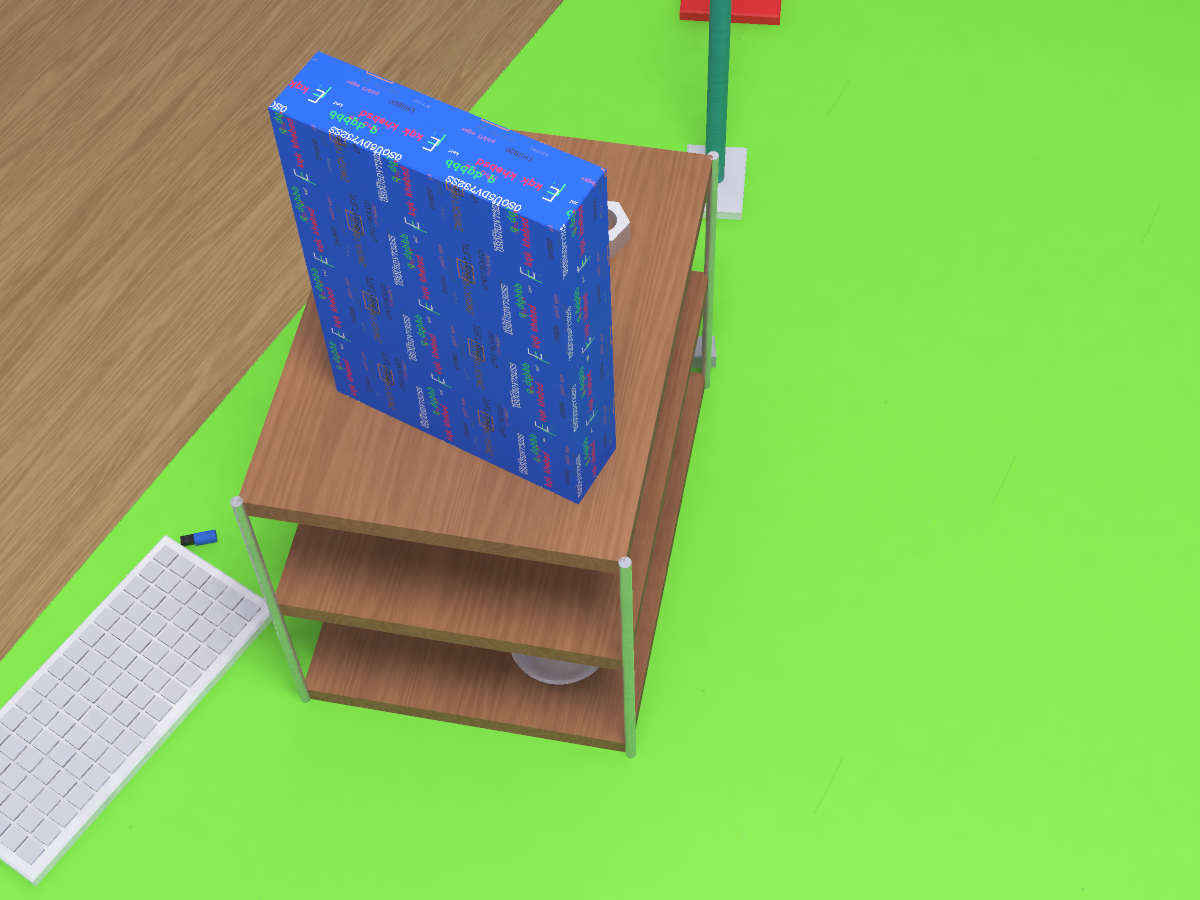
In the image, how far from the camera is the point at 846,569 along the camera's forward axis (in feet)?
5.500

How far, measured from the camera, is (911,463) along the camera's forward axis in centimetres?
173.5

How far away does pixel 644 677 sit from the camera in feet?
5.275

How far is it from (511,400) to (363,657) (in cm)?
42.3

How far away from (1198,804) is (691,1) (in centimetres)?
99.2

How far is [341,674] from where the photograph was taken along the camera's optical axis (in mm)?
1613

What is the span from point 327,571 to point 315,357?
179 mm

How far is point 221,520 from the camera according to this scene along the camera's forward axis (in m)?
1.721

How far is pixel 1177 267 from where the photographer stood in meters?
1.850

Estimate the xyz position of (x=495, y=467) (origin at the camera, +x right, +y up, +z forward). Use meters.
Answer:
(-0.075, -0.013, 1.367)

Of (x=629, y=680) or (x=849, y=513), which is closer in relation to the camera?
(x=629, y=680)

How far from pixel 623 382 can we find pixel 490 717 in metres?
0.344

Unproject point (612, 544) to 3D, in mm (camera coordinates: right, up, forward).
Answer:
(9, -66, 1330)

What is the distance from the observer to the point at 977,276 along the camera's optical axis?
1.851 metres

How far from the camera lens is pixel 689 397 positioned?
1.760 m

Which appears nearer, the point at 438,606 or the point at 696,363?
the point at 438,606

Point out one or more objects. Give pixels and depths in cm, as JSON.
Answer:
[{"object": "keyboard", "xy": [115, 698], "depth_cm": 160.7}]

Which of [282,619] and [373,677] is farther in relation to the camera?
[373,677]
